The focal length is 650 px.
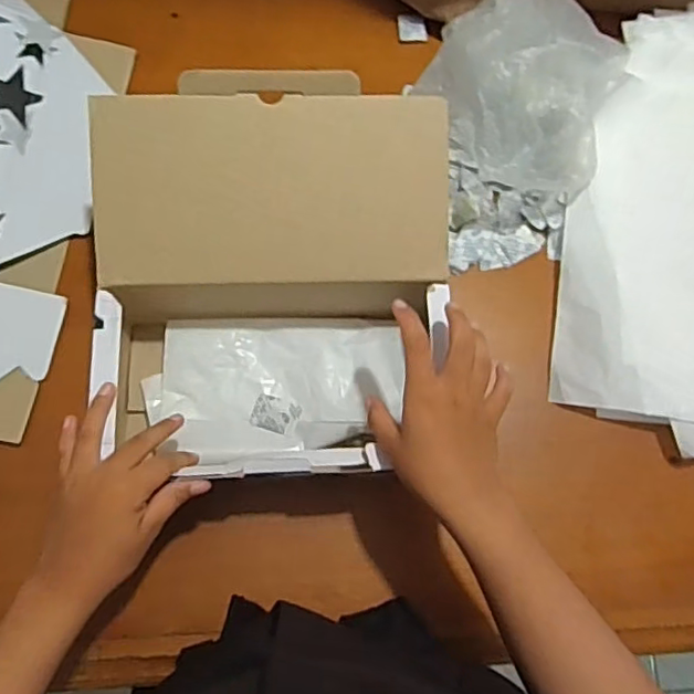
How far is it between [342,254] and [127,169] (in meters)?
0.179

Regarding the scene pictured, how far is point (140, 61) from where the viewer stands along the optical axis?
682 mm

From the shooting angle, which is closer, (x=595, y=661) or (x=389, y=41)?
(x=595, y=661)

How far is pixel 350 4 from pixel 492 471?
1.759ft

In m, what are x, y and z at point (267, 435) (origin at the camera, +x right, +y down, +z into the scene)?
(-0.069, 0.078, 0.572)

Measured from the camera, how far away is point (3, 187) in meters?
0.615

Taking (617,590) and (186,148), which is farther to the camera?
(617,590)

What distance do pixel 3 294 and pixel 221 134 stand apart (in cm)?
26.1

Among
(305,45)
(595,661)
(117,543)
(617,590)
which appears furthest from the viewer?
(305,45)

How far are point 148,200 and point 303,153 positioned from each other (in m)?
0.128

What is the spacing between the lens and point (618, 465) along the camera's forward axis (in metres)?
0.597

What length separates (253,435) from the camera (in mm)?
573

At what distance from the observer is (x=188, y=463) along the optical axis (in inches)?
19.38

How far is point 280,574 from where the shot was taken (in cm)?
55.9

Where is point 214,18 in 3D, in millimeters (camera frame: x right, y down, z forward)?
(-142, -354, 703)

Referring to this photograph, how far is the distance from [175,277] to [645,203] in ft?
1.481

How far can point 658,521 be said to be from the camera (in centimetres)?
58.7

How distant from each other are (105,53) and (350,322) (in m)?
0.389

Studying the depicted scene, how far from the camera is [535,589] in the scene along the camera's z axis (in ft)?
1.310

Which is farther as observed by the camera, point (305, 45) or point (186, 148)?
point (305, 45)

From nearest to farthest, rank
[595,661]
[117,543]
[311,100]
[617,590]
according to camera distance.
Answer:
[595,661]
[117,543]
[311,100]
[617,590]

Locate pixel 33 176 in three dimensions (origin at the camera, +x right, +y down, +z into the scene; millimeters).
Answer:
(-302, -164, 628)

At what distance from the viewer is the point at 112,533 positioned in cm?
43.8
